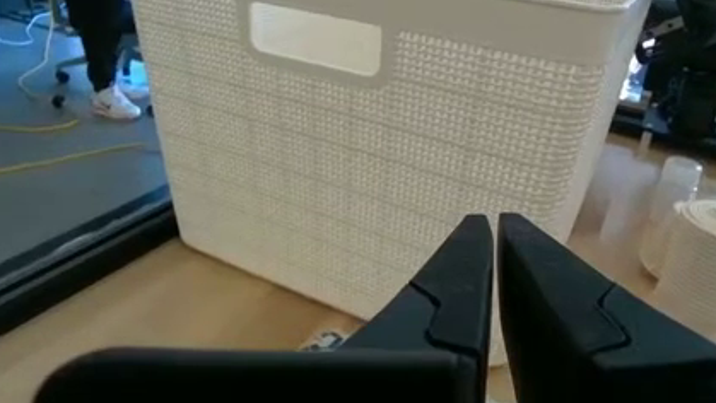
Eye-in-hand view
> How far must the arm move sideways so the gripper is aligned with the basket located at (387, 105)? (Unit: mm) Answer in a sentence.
I need to move sideways to line up with the basket located at (387, 105), and the move is 29 mm to the left.
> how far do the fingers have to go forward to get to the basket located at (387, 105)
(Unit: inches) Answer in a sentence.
To be level with the basket located at (387, 105), the gripper must still advance 5.7 in.
